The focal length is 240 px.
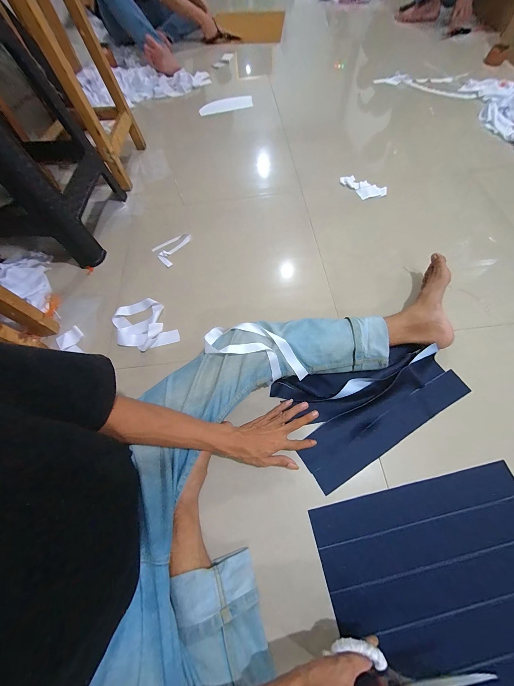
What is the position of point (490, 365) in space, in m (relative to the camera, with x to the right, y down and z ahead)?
(0.546, 0.053, 0.571)

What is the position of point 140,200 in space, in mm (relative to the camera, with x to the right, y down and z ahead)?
(-430, -525, 902)

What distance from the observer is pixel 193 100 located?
4.680ft

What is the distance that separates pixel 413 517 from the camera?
449mm

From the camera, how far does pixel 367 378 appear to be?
54.2cm

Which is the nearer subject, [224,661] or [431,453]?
[224,661]

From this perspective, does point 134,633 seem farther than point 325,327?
No

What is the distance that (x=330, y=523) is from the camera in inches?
17.59

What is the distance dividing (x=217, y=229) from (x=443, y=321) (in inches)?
27.03

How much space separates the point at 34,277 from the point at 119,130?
26.74 inches

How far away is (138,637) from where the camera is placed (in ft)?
1.062

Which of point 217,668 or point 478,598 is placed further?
point 478,598

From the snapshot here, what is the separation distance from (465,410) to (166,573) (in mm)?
637

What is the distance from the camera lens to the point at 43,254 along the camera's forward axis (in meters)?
0.821

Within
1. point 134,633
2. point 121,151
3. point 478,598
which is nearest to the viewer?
point 134,633

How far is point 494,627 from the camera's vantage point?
15.19 inches

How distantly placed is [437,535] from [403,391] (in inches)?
10.08

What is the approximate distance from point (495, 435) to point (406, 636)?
0.396 meters

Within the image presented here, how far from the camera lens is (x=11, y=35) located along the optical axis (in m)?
0.555

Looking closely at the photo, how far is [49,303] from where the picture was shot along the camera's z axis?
0.708 metres

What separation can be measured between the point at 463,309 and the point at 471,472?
0.408 m

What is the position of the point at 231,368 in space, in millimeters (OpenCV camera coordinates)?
(-49, 50, 478)

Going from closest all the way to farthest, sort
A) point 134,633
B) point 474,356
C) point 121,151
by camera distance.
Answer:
point 134,633
point 474,356
point 121,151
